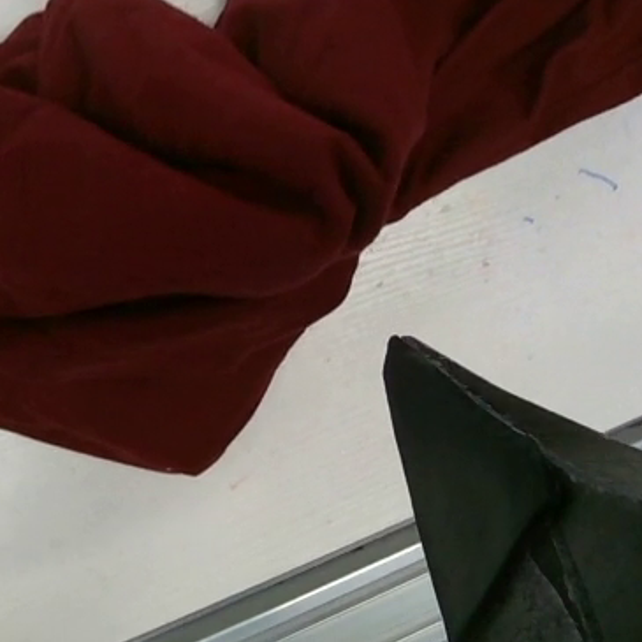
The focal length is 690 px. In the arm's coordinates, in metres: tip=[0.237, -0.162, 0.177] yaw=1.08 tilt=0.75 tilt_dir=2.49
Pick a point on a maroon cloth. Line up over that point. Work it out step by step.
Maroon cloth: pixel (138, 192)
Spot straight below the gripper: (154, 274)
Gap right in the picture ≈ -0.006 m
Gap up in the picture ≈ 0.028 m
Picture right, in the arm's axes = (cos(yaw), sin(yaw)) = (cos(1.08), sin(1.08)) = (0.471, 0.882)
Picture up, in the arm's axes = (-sin(yaw), cos(yaw)) = (-0.882, 0.471)
Move = gap right · picture right + gap up · picture up = -0.006 · (0.471, 0.882) + 0.028 · (-0.882, 0.471) = (-0.028, 0.008) m
Goal = tip + move = (0.237, -0.162) + (-0.028, 0.008) = (0.209, -0.154) m
Length of the move = √((-0.028)² + 0.008²) = 0.029 m
Lined up to begin with (within 0.02 m)? 0.029 ≥ 0.02, so no
